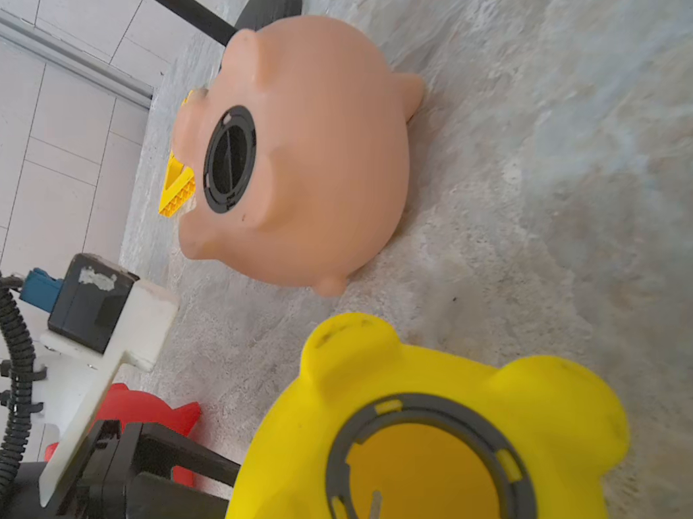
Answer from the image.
> Compute the depth of the point at (373, 197) in camera coordinates. Use a full sentence.
The distance from the camera to the point at (373, 197) is 21.2cm.
> Does the point at (323, 452) fall at a range of less than 20cm from the camera?
Yes.
> Checking: how far is the point at (672, 425) from my camera right now? Use a full sentence.
Measured from the camera, the point at (672, 425) is 15.9cm away.
> What depth does the camera see the point at (587, 236) at? Use a full sentence.
Measured from the camera, the point at (587, 236) is 19.3cm away.
